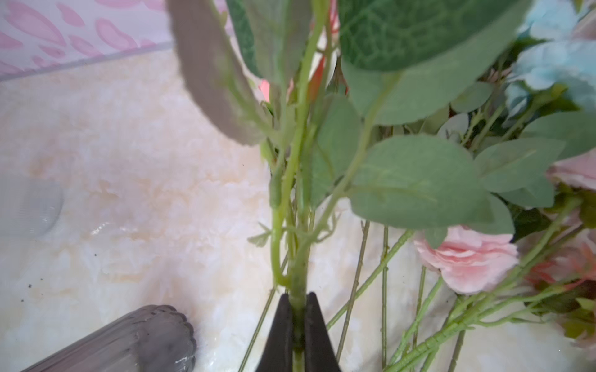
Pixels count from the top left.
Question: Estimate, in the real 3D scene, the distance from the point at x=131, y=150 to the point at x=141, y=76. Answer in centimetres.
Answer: About 13.1 cm

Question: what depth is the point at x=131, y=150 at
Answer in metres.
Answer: About 0.326 m

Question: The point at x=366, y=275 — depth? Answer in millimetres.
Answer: About 227 mm

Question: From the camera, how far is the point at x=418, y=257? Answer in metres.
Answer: About 0.221 m

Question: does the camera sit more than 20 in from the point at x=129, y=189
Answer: No

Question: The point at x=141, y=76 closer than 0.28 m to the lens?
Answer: No

